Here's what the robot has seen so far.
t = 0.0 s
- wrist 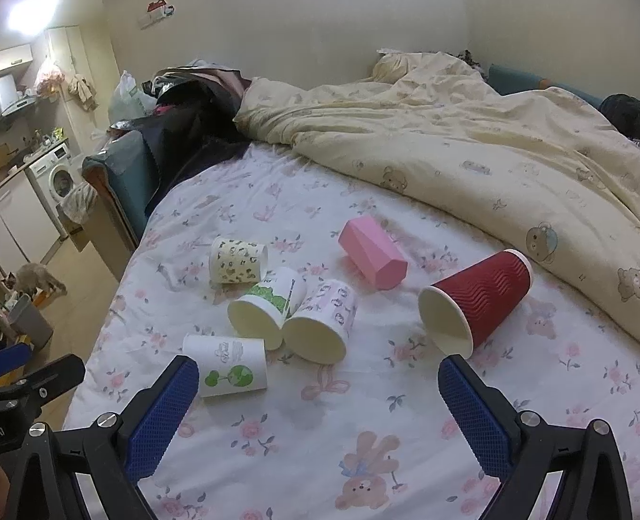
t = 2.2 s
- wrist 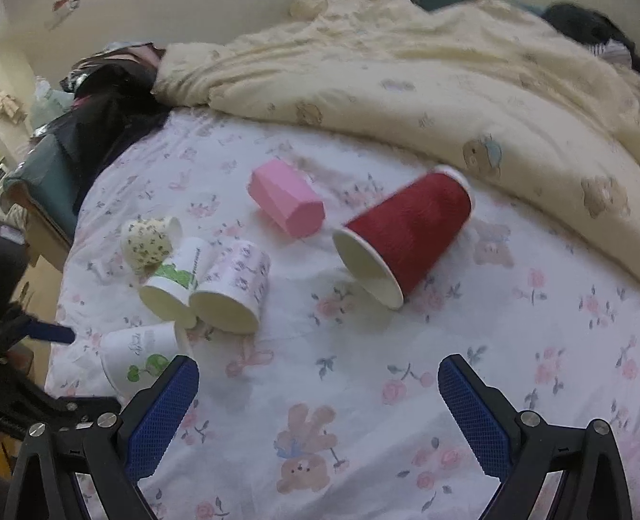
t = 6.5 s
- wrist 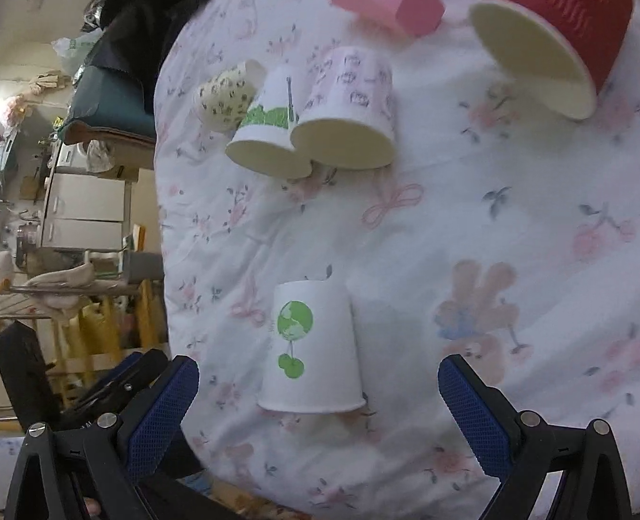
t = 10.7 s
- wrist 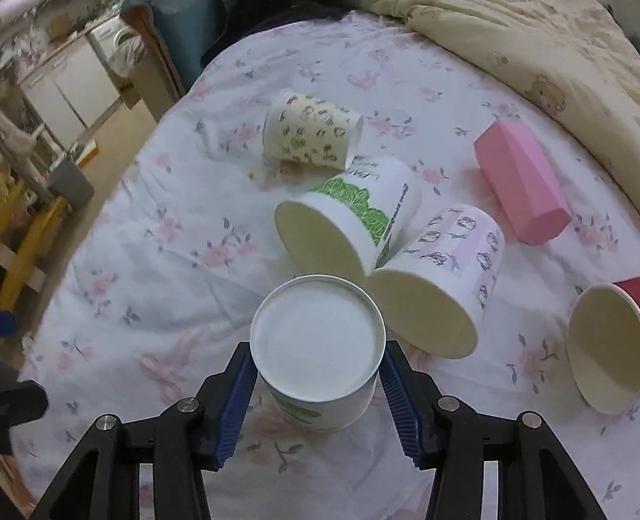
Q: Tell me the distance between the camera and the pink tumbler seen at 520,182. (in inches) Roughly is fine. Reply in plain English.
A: The pink tumbler seen at 520,182 sits about 7 inches away.
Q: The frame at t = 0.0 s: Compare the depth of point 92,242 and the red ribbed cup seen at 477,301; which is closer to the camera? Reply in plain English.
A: Going with the red ribbed cup seen at 477,301.
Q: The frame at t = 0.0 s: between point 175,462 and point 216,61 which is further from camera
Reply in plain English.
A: Point 216,61 is the farther one.
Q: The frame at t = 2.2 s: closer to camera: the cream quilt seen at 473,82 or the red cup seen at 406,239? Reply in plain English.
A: The red cup, it seems.
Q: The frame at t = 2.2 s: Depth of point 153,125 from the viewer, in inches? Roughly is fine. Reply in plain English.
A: Close to 29 inches.
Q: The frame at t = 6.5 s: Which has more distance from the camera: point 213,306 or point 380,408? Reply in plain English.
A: Point 213,306 is the farther one.
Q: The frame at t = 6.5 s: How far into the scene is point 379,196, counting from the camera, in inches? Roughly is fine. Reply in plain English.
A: It's about 8 inches away.
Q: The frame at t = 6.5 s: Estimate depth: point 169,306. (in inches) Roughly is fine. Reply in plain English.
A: 14 inches.
